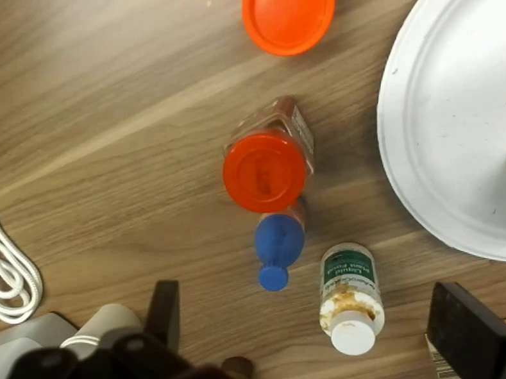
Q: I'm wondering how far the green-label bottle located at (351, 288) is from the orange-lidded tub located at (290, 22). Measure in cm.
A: 16.7
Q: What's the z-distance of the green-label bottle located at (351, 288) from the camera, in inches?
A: 12.1
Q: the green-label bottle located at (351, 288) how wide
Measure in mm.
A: 39
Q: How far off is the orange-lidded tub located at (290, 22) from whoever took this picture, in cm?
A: 26.5
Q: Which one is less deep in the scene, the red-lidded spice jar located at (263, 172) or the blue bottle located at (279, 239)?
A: red-lidded spice jar
